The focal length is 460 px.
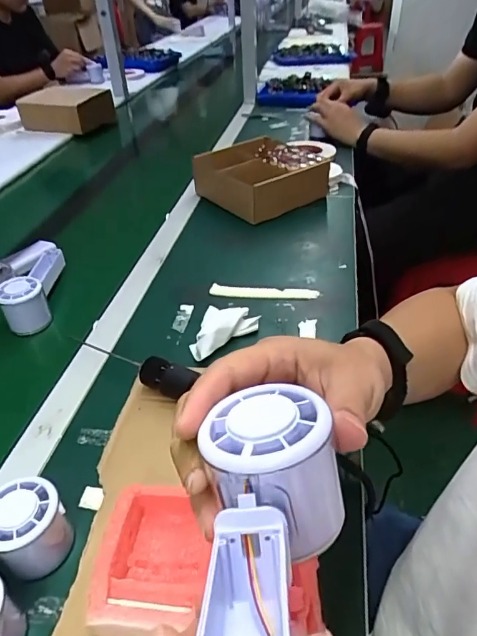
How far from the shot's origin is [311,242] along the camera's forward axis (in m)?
0.752

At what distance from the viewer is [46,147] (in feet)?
3.971

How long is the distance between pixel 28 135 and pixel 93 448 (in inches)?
41.92

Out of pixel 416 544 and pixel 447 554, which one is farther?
pixel 416 544

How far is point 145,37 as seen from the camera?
2.507 m

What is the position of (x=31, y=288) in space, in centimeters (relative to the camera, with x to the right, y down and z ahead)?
(-26.1, -3.7, 57.8)

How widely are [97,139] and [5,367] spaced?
0.915 meters

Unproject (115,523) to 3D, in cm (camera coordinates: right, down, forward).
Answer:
(-9.0, 15.1, 33.6)

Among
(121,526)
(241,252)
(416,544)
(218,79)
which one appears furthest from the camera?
(218,79)

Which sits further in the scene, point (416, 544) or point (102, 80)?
point (102, 80)

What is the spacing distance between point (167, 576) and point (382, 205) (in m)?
0.942

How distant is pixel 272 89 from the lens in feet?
4.836

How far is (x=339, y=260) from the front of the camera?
70.0 cm

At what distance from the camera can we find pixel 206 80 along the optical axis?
6.375 ft

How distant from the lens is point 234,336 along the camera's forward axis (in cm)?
56.2

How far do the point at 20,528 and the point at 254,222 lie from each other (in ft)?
1.982

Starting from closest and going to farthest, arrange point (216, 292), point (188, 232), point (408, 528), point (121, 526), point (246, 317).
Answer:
1. point (121, 526)
2. point (408, 528)
3. point (246, 317)
4. point (216, 292)
5. point (188, 232)

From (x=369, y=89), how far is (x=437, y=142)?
31.1 centimetres

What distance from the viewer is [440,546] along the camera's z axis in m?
0.366

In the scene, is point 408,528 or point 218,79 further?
point 218,79

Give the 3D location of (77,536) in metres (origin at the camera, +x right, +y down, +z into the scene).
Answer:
(-0.136, 0.184, 0.387)

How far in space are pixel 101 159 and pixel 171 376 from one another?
953mm

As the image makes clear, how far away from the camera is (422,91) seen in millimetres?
1218
